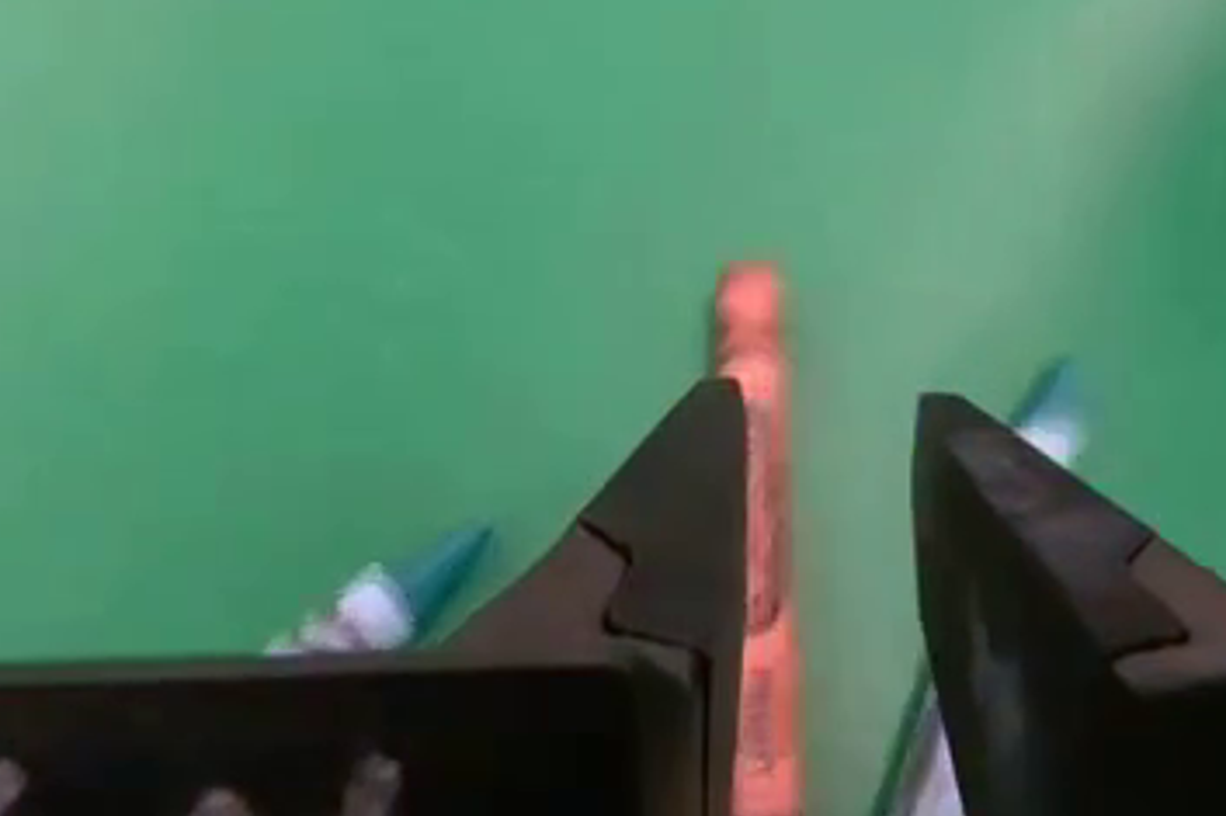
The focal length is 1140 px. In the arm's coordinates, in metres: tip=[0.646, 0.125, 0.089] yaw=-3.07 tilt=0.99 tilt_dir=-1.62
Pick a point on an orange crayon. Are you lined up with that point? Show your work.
Orange crayon: at (751, 296)
Spot straight below the gripper: (749, 576)
Gap right in the image ≈ 0.000 m
Gap up in the image ≈ 0.037 m
Image right, in the arm's axes = (cos(yaw), sin(yaw)) = (cos(-3.07), sin(-3.07)) = (-0.997, -0.072)
Image up, in the arm's axes = (-sin(yaw), cos(yaw)) = (0.072, -0.997)
Move = gap right × image right + gap up × image up = 0.000 × (-0.997, -0.072) + 0.037 × (0.072, -0.997) = (0.003, -0.037) m
Target = tip + move = (0.646, 0.125) + (0.003, -0.037) = (0.649, 0.088) m
Distance to move = √(0.003² + (-0.037)²) = 0.037 m
Lined up (within 0.02 m)? 0.037 ≥ 0.02, so no
